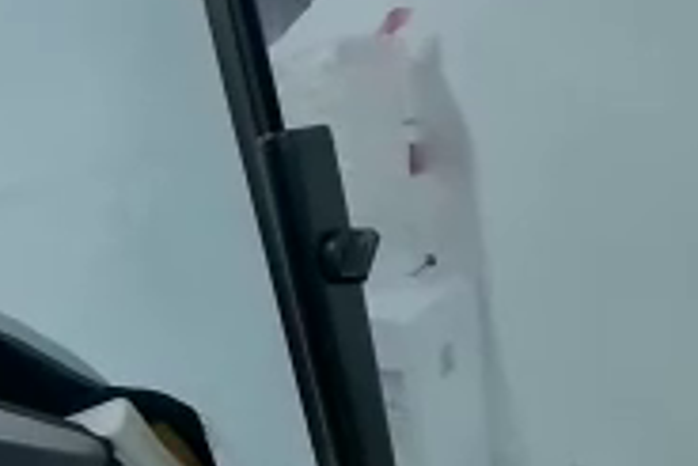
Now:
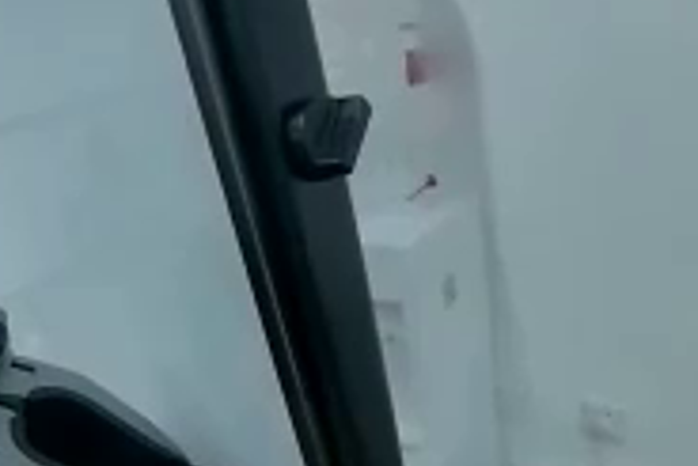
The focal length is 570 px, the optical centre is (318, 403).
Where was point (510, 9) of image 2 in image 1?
[502, 105]
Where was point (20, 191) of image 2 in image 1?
[97, 272]
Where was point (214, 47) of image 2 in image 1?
[275, 195]
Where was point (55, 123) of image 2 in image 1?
[137, 224]
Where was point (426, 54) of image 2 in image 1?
[427, 146]
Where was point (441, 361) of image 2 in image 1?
[439, 426]
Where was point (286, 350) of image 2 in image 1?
[315, 402]
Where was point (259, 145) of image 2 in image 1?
[304, 262]
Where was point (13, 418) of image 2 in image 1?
moved
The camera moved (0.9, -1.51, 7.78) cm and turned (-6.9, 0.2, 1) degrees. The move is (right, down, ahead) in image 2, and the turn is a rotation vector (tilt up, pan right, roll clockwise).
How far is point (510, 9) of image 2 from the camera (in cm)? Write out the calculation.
Match in image 1: (502, 105)
Lens distortion: too large to triangulate
Depth ≈ 81.2 cm
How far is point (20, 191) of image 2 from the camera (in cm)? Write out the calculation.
Match in image 1: (97, 272)
Lens distortion: too large to triangulate
Depth ≈ 29.1 cm
